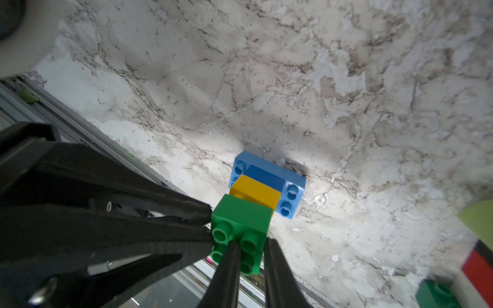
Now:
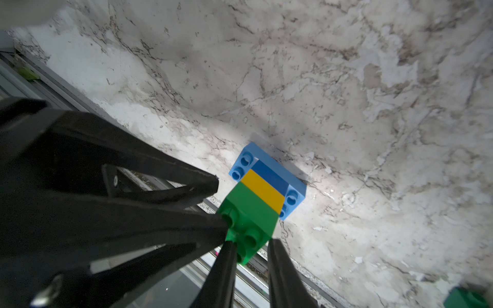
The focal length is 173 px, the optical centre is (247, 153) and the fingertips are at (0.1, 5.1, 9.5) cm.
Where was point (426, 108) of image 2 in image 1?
[377, 114]
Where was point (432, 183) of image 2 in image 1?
[390, 182]
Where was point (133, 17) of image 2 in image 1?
[118, 42]
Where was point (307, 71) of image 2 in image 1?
[271, 85]
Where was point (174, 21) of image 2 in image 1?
[154, 45]
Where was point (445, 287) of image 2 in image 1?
[415, 280]
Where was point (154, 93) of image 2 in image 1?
[140, 110]
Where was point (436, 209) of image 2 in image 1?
[397, 206]
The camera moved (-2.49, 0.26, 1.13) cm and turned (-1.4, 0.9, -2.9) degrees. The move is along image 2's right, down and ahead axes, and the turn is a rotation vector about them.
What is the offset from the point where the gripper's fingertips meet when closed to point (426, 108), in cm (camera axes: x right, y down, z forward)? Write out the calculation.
Same point in image 1: (377, 114)
Lens distortion: small
Corrected for the turn = (377, 114) rotated by (1.4, -0.9, 2.9) degrees = (375, 117)
Disparity in x = 375 − 426 = -51 px
Pixels from centre = 375 − 247 = 128 px
Depth = (focal length × move right − pixels from centre × move ahead) ÷ disparity = (173 × (-2.49) − 128 × 1.13) ÷ (-51) = (-430.77 − 144.64) ÷ (-51) = -575.41 ÷ (-51) = 11.3 cm
Right of the camera ≈ 11.7 cm
Down from the camera ≈ -2.7 cm
Offset = (right, down, depth) − fingertips = (11.7, -2.7, 11.3) − (0.1, 5.1, 9.5) = (11.6, -7.8, 1.8) cm
Is that point where the fingertips would close? no
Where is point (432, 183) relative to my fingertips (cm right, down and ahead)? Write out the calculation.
Same point in image 1: (390, 182)
Lens distortion: small
Corrected for the turn = (390, 182) rotated by (1.4, -0.9, 2.9) degrees = (383, 184)
Disparity in x = 383 − 432 = -49 px
Pixels from centre = 383 − 247 = 136 px
Depth = (focal length × move right − pixels from centre × move ahead) ÷ disparity = (173 × (-2.49) − 136 × 1.13) ÷ (-49) = (-430.77 − 153.68) ÷ (-49) = -584.45 ÷ (-49) = 11.9 cm
Right of the camera = (x − centre x) × depth ÷ focal length = (432 − 247) × 11.9 ÷ 173 = 12.7 cm
Down from the camera = (y − centre y) × depth ÷ focal length = (183 − 153) × 11.9 ÷ 173 = 2.1 cm
Offset = (right, down, depth) − fingertips = (12.7, 2.1, 11.9) − (0.1, 5.1, 9.5) = (12.6, -3.0, 2.4) cm
Is that point where the fingertips would close? no
